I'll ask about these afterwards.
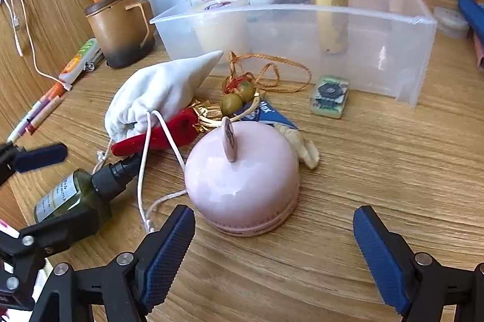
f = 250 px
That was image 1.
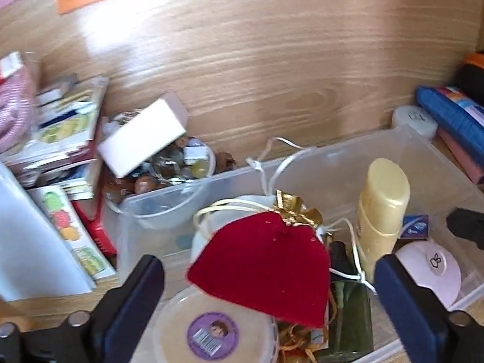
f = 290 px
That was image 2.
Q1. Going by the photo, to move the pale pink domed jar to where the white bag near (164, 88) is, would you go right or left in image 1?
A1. left

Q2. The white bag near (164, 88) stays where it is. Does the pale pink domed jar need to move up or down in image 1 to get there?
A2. up

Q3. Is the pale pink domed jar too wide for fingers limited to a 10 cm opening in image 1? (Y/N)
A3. N

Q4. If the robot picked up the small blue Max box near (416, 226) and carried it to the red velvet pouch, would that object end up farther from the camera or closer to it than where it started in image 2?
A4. closer

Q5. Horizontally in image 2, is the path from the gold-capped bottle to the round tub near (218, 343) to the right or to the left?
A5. left

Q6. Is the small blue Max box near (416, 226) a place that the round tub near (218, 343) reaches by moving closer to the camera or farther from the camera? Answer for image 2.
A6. farther

